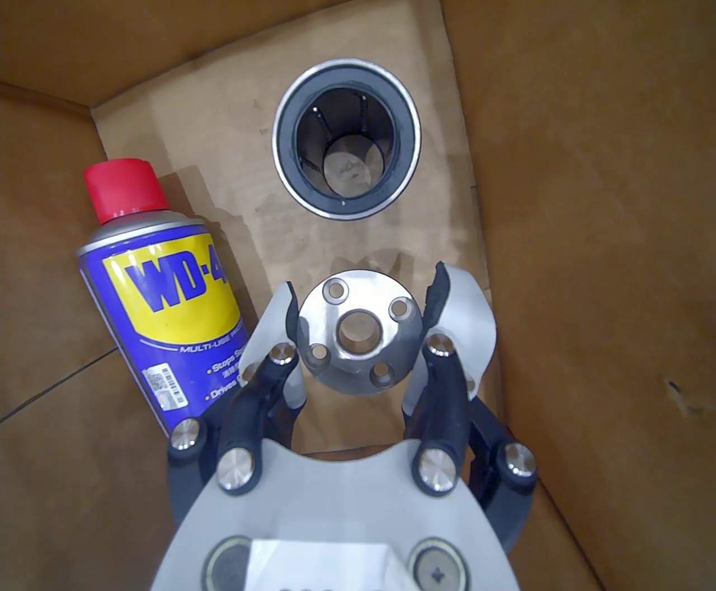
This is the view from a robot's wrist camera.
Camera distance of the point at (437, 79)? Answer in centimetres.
roughly 13.7 cm

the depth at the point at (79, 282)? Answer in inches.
roughly 5.4 in

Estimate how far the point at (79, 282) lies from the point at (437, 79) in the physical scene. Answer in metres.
roughly 0.219 m

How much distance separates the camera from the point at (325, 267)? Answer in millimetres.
roughly 174 mm

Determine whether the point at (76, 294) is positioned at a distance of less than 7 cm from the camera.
no

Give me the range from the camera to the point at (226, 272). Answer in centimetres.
roughly 17.9 cm

